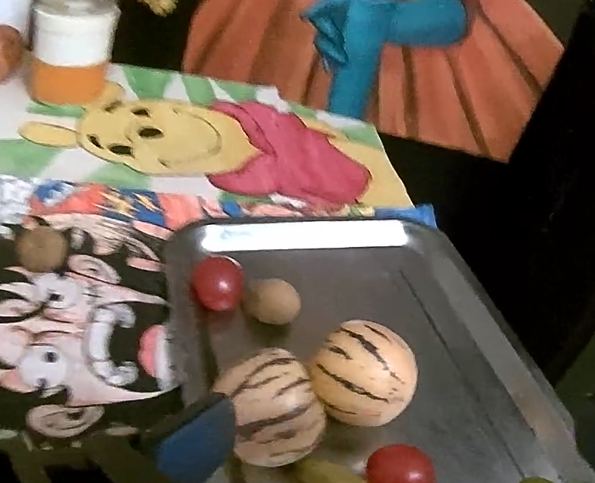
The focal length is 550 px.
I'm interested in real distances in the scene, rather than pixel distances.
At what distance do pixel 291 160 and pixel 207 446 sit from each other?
0.40m

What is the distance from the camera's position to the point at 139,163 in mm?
441

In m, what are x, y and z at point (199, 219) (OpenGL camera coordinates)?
(-0.071, 0.016, -0.390)

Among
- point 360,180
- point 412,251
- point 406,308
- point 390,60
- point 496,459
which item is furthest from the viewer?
point 390,60

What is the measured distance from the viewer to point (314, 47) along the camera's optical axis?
80.4 centimetres

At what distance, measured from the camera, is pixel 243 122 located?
1.784ft

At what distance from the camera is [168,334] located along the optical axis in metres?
0.30

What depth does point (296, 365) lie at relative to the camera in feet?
0.77

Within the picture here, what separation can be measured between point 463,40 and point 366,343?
706 millimetres

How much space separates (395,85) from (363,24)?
117mm

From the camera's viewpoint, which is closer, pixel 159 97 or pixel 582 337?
pixel 159 97

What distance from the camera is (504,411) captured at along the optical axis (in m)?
0.29

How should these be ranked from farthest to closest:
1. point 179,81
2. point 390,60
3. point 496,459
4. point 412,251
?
point 390,60 → point 179,81 → point 412,251 → point 496,459

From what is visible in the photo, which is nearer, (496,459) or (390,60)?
(496,459)

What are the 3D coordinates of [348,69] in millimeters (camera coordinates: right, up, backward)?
(73, 268, -826)

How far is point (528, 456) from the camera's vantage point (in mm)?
264

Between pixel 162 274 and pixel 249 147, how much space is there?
198mm

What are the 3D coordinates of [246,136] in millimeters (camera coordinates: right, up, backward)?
(-51, 100, -524)

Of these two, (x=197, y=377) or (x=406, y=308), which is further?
(x=406, y=308)

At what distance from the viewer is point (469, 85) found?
0.85 meters

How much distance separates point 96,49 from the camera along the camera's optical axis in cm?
47.5

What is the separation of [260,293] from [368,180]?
0.24 meters

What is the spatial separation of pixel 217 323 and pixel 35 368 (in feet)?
0.35
